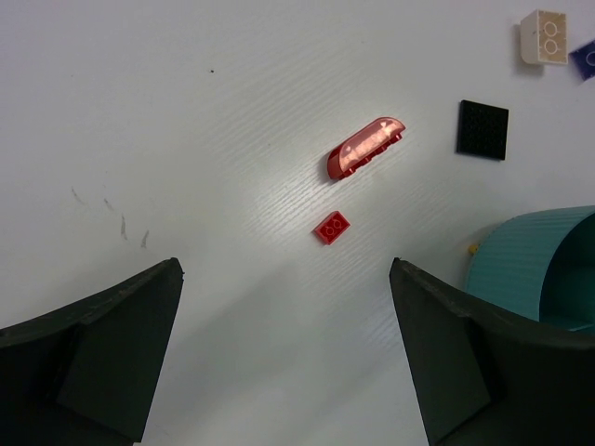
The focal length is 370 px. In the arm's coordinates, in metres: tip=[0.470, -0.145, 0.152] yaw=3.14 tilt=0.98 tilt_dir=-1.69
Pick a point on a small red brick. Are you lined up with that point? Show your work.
Small red brick: at (332, 227)
Going straight down, the gripper lands at: (263, 264)
Gap right in the image ≈ 0.055 m
Gap up in the image ≈ 0.029 m
Image right, in the arm's axes = (cos(yaw), sin(yaw)) = (cos(3.14), sin(3.14)) = (-1.000, 0.002)
Image up, in the arm's axes = (-sin(yaw), cos(yaw)) = (-0.002, -1.000)
Move = gap right × image right + gap up × image up = 0.055 × (-1.000, 0.002) + 0.029 × (-0.002, -1.000) = (-0.055, -0.029) m
New position = tip + move = (0.470, -0.145) + (-0.055, -0.029) = (0.415, -0.174) m
Length of the move = √((-0.055)² + (-0.029)²) = 0.062 m
Lined up (within 0.02 m)? 0.062 ≥ 0.02, so no
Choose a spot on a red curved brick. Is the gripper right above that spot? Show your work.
Red curved brick: at (366, 148)
Going straight down, the gripper lands at: (263, 264)
Gap right in the image ≈ 0.076 m
Gap up in the image ≈ 0.087 m
Image right, in the arm's axes = (cos(yaw), sin(yaw)) = (cos(3.14), sin(3.14)) = (-1.000, 0.002)
Image up, in the arm's axes = (-sin(yaw), cos(yaw)) = (-0.002, -1.000)
Move = gap right × image right + gap up × image up = 0.076 × (-1.000, 0.002) + 0.087 × (-0.002, -1.000) = (-0.076, -0.087) m
New position = tip + move = (0.470, -0.145) + (-0.076, -0.087) = (0.394, -0.232) m
Length of the move = √((-0.076)² + (-0.087)²) = 0.116 m
Lined up (within 0.02 m)? 0.116 ≥ 0.02, so no
